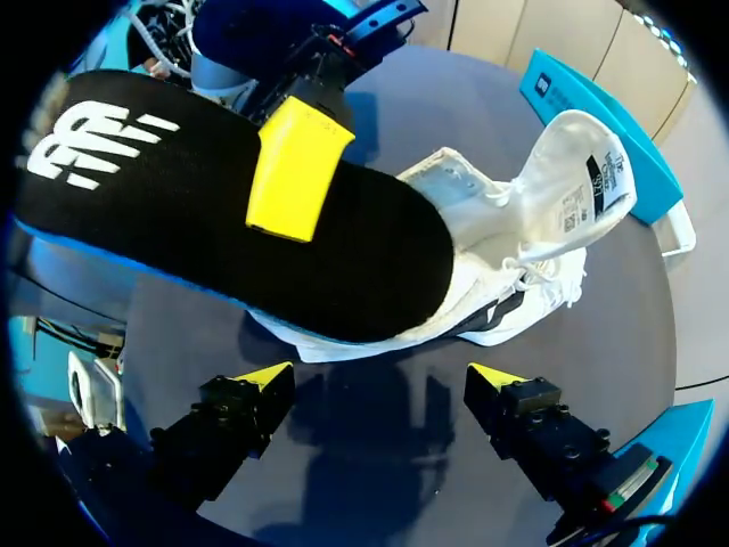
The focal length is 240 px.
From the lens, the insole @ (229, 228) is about 0.05 m away.
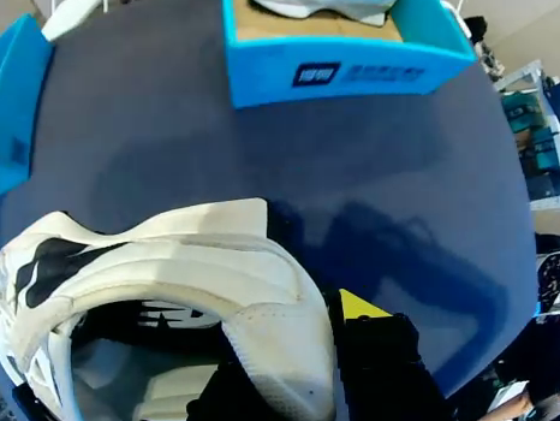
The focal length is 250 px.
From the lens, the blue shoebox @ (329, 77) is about 0.30 m away.
